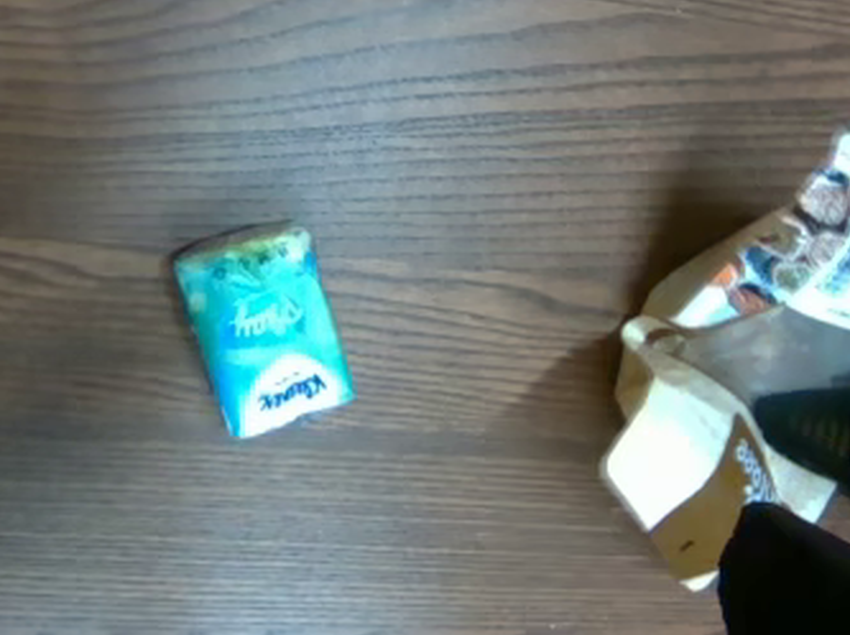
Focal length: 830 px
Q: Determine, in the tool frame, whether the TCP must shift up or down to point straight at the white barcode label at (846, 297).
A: It's down.
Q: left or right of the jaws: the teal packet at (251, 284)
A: Left.
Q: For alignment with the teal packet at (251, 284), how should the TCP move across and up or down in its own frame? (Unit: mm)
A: The gripper should go 28 mm to the left and 77 mm down.
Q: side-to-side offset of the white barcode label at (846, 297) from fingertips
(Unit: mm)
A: It comes to 204 mm to the right.
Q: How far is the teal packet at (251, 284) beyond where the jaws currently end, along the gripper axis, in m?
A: Roughly 0.201 m.
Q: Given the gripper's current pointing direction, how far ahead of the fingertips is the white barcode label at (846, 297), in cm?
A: Something like 21.1 cm.
